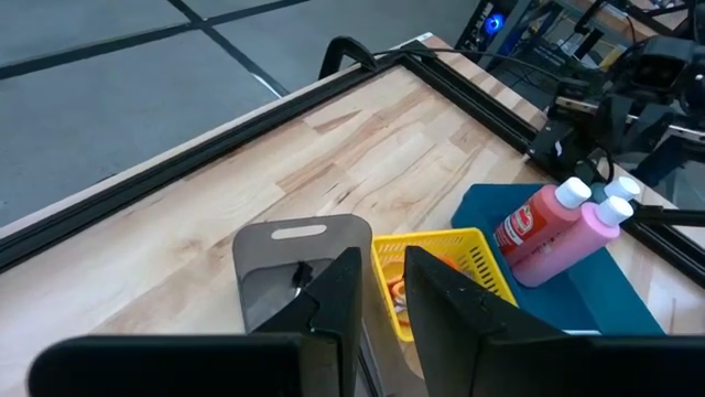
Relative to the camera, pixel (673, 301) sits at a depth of 0.561 meters.
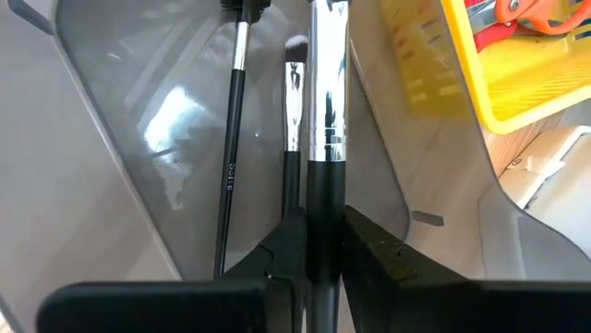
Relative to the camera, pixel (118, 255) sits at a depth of 0.128 meters.
